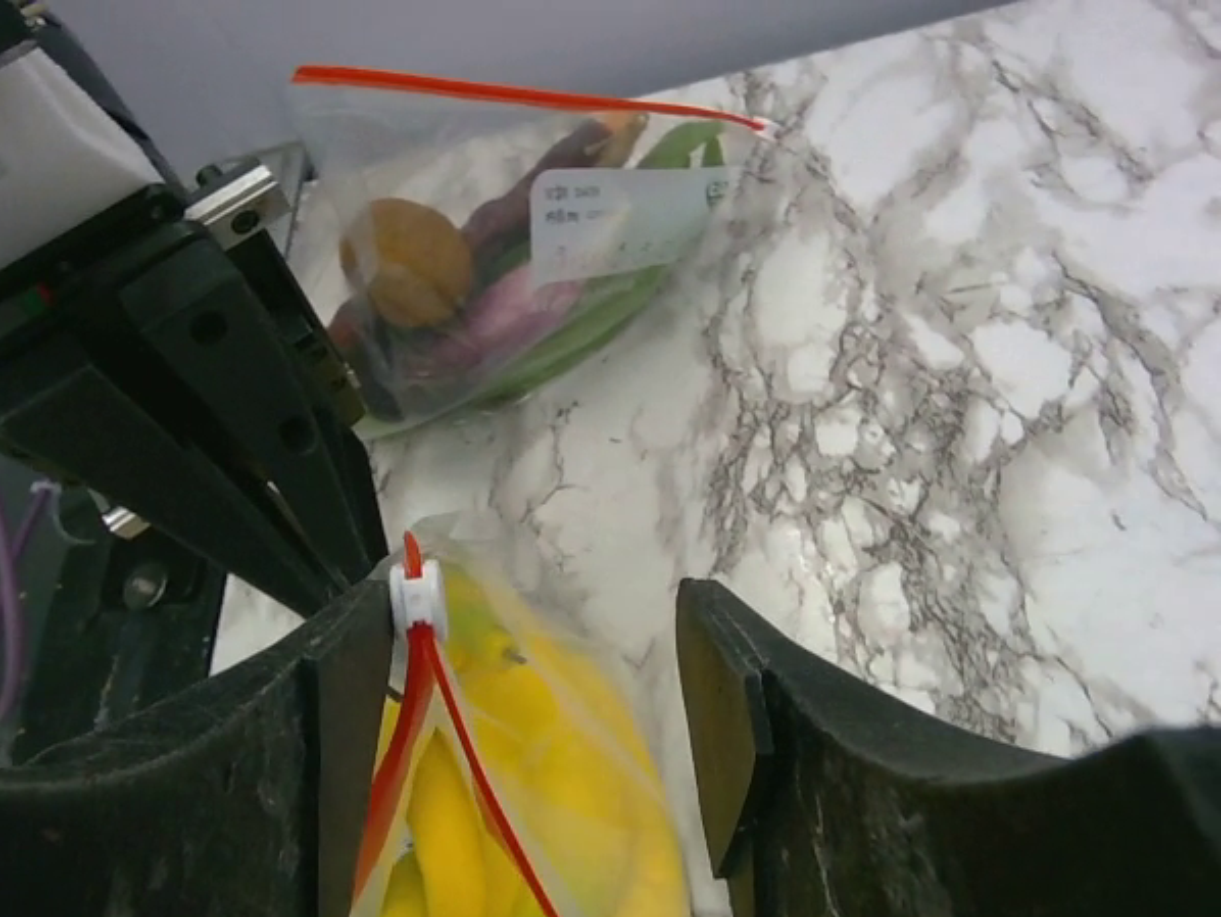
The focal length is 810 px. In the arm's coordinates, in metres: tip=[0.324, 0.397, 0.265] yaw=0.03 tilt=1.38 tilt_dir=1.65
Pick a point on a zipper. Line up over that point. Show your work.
Zipper: pixel (384, 80)
Going straight down, the gripper lands at: (689, 783)
Gap right in the image ≈ -0.066 m
Gap up in the image ≈ 0.214 m
Image right, in the arm's axes = (cos(yaw), sin(yaw)) = (cos(0.03), sin(0.03)) = (1.000, 0.030)
Image up, in the arm's axes = (-sin(yaw), cos(yaw)) = (-0.030, 1.000)
Move = gap right × image right + gap up × image up = -0.066 × (1.000, 0.030) + 0.214 × (-0.030, 1.000) = (-0.072, 0.212) m
Target = tip + move = (0.324, 0.397) + (-0.072, 0.212) = (0.252, 0.609) m
Length of the move = √((-0.072)² + 0.212²) = 0.224 m
Lined up before the move (within 0.02 m)? 0.224 ≥ 0.02, so no
